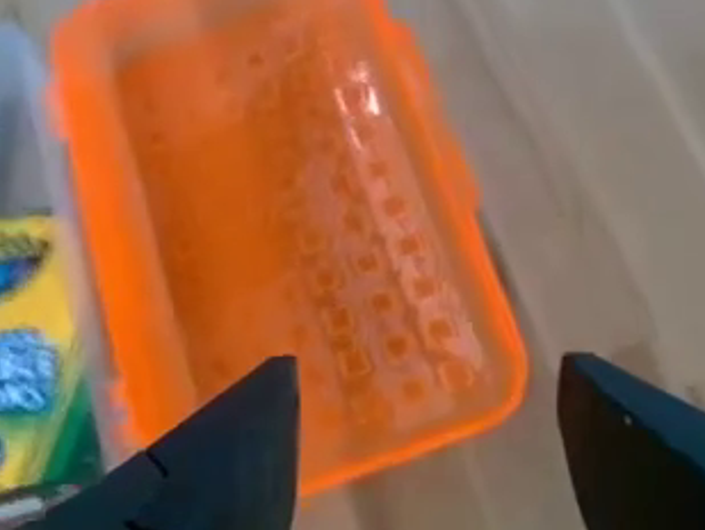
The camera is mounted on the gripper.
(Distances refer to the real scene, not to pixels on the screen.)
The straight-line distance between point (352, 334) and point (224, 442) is 21.6 cm.
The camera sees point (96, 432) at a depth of 23.8 cm.
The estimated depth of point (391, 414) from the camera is 28.2 cm.
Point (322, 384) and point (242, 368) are 3.2 cm apart.
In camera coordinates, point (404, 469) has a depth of 27.6 cm.
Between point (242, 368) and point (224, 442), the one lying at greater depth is point (242, 368).
